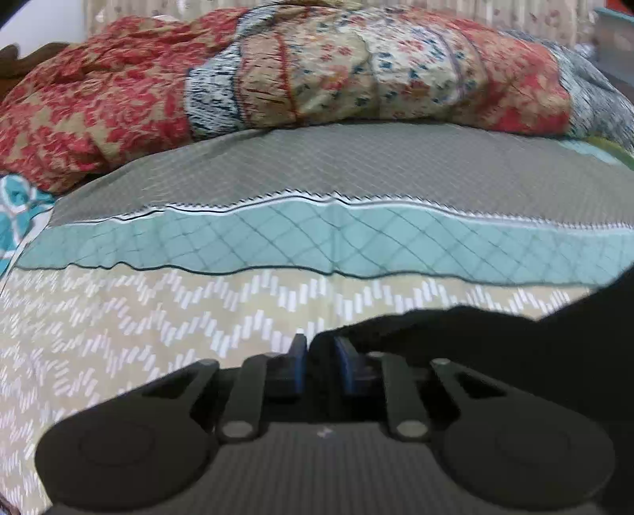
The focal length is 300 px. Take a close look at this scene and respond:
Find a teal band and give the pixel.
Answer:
(317, 238)

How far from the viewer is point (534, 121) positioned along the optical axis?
0.339 metres

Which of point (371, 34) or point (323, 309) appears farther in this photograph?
point (371, 34)

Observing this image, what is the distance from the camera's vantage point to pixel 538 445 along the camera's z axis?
4.5 centimetres

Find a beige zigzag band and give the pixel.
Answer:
[139, 329]

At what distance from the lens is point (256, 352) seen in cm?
15.8

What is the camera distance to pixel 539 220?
0.759 ft

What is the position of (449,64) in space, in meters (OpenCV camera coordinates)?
(0.170, -0.282, 0.300)

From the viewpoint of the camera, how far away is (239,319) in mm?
174

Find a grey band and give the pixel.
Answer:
(337, 166)

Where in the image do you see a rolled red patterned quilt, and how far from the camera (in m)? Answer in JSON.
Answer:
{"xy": [277, 75], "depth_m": 0.315}

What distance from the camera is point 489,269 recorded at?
197 mm

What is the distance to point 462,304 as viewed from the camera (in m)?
0.173

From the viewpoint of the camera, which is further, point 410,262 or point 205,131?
point 205,131

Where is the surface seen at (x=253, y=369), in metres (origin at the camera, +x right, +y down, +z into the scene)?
(-0.022, 0.030, 0.086)

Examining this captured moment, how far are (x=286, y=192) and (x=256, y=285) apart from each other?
0.356 ft

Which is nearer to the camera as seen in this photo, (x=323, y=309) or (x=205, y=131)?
(x=323, y=309)

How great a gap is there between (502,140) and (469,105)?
0.070m

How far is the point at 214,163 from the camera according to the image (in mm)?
314

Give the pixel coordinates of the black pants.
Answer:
(495, 337)

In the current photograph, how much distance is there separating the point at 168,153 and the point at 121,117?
11.7 cm

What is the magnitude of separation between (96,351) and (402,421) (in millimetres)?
201
